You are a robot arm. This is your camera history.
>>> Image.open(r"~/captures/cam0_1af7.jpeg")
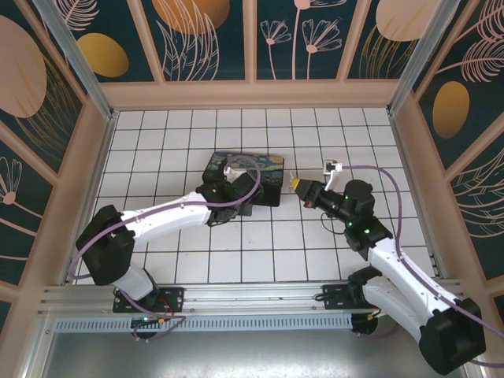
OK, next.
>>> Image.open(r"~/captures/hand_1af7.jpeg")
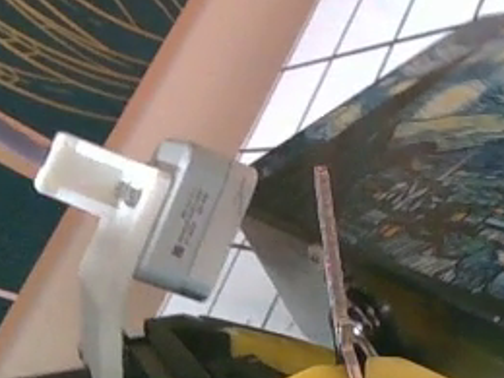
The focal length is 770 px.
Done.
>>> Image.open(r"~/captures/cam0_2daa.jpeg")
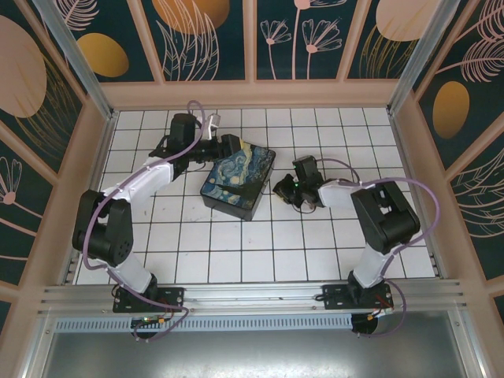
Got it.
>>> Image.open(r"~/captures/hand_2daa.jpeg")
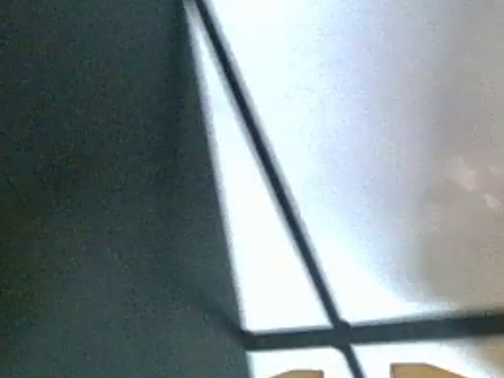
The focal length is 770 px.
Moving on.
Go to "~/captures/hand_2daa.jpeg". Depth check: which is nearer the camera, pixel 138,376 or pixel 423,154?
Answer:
pixel 423,154
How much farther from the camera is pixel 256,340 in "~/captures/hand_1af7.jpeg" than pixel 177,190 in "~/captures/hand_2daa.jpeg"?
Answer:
14.8 cm
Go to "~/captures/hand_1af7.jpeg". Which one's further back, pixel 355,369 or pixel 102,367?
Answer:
pixel 102,367
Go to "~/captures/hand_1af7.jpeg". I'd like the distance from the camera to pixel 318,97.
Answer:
approximately 70.7 cm
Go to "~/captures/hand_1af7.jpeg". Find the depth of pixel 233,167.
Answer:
approximately 22.5 cm
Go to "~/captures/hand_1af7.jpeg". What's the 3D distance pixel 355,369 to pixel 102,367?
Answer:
approximately 14.8 cm
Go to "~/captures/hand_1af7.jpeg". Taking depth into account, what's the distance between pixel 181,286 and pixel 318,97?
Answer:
approximately 50.6 cm
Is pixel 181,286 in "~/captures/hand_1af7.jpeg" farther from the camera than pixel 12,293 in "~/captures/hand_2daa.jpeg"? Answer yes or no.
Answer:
yes
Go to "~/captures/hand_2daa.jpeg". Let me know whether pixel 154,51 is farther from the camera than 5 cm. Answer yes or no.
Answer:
yes
